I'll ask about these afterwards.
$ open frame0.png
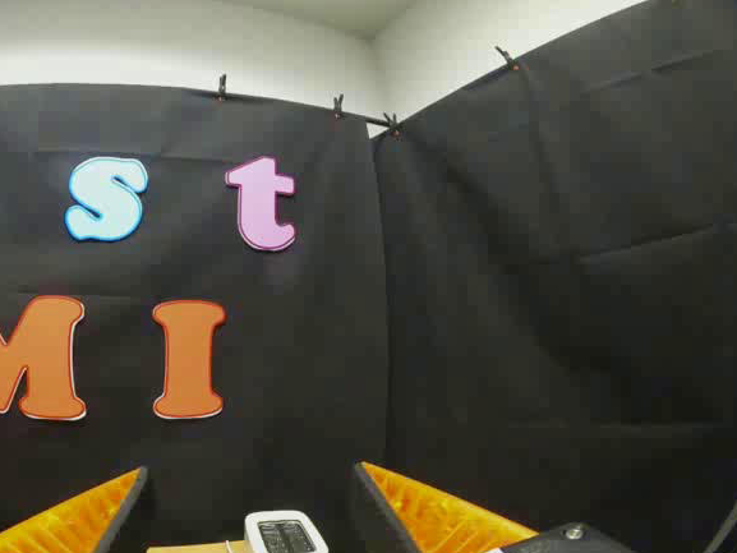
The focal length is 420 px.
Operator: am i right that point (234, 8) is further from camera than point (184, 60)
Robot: Yes.
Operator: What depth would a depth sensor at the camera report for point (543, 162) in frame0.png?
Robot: About 33.8 in.
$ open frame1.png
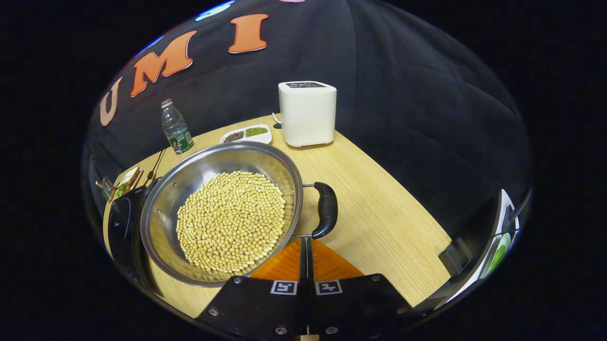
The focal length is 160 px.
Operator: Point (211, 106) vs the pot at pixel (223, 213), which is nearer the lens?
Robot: The pot at pixel (223, 213).
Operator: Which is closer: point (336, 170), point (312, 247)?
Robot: Point (312, 247).
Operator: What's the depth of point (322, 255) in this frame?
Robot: About 4.0 in.
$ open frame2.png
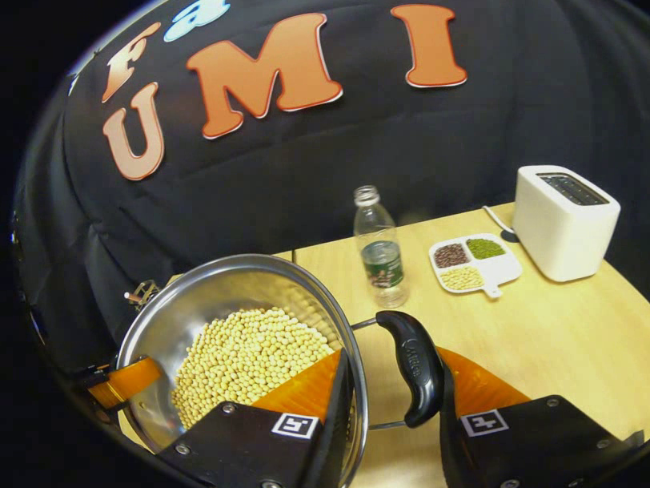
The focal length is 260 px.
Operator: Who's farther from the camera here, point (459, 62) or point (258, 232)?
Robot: Point (258, 232).
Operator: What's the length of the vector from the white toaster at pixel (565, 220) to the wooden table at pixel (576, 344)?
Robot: About 8.3 in.
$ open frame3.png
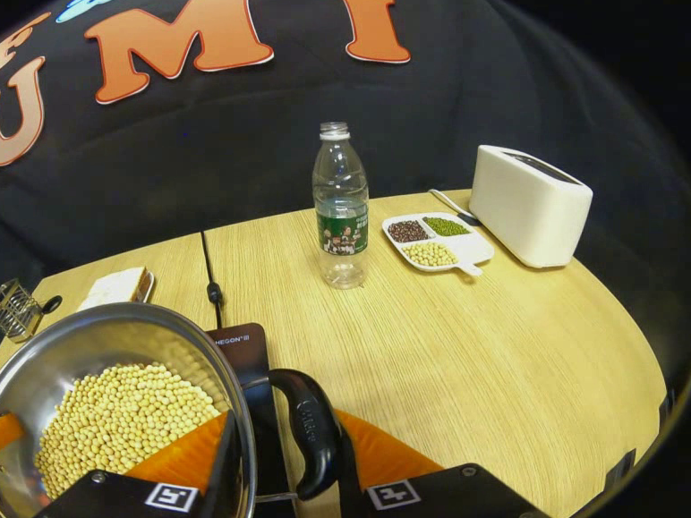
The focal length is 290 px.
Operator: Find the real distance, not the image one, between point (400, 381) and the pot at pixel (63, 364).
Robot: About 12.7 in.
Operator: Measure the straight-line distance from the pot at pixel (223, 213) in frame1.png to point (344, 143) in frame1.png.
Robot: About 12.6 in.
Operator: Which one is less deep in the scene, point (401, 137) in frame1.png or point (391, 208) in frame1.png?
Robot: Point (391, 208) in frame1.png.
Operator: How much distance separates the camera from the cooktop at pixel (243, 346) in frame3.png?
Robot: About 8.9 in.
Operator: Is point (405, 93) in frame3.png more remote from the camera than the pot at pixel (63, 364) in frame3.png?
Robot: Yes.
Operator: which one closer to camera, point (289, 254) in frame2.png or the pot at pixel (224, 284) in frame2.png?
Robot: The pot at pixel (224, 284) in frame2.png.
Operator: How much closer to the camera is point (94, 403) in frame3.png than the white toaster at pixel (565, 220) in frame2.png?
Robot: 4.0 in.
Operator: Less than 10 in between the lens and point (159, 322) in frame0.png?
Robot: No.
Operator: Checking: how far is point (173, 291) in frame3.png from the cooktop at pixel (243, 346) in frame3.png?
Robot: About 8.6 in.
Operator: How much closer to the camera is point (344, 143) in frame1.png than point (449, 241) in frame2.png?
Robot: 4.4 in.
